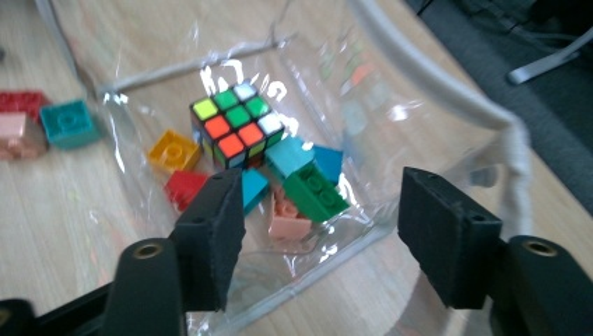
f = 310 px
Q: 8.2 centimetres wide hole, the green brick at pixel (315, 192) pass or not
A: Yes.
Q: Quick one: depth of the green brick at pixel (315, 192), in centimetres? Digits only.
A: 25
